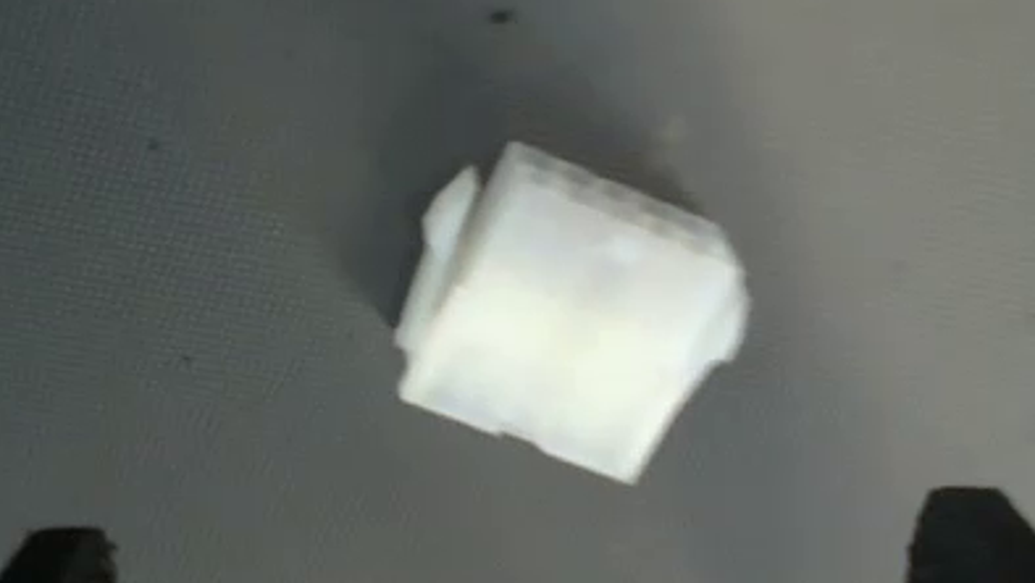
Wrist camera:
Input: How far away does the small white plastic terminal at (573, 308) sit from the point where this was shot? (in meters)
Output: 0.152 m
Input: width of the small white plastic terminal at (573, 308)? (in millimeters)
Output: 31 mm
